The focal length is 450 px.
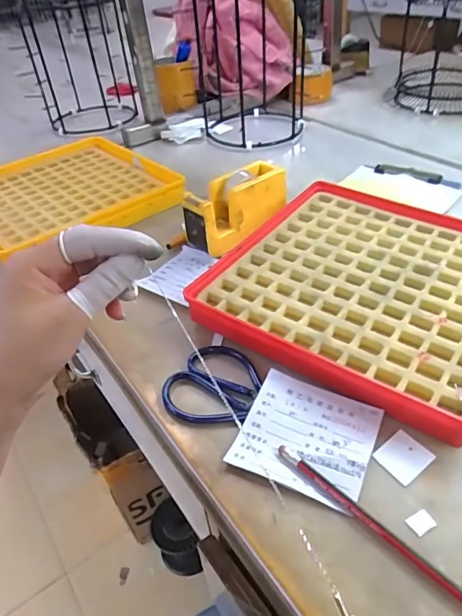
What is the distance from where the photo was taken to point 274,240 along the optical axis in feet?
1.66

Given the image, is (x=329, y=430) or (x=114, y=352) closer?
(x=329, y=430)

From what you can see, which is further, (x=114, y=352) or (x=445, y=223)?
(x=445, y=223)

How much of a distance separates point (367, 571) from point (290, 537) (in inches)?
1.96

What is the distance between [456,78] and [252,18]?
42.8 centimetres

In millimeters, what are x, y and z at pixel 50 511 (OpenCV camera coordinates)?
(-404, 455, 1004)

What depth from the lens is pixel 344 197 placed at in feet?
1.84

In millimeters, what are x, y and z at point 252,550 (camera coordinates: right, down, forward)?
(14, 154, 281)

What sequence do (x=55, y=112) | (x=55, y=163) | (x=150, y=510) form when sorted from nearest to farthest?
1. (x=55, y=163)
2. (x=55, y=112)
3. (x=150, y=510)

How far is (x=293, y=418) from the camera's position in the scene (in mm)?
349

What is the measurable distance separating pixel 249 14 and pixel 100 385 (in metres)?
0.76

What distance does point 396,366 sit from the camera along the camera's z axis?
0.36 metres

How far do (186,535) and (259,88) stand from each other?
0.90 meters

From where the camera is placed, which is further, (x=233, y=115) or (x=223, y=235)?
(x=233, y=115)

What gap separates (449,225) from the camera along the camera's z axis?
0.52m

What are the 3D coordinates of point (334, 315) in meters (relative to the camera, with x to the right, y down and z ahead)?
(0.095, 0.007, 0.410)

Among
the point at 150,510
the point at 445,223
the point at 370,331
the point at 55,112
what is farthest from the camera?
the point at 150,510

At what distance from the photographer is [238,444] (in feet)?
1.10

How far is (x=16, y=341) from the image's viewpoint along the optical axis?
24.2 cm

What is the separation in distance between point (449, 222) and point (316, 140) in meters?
0.36

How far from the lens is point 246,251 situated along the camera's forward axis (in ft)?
1.58

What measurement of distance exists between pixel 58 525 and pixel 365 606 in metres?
0.94

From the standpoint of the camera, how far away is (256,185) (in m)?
0.52
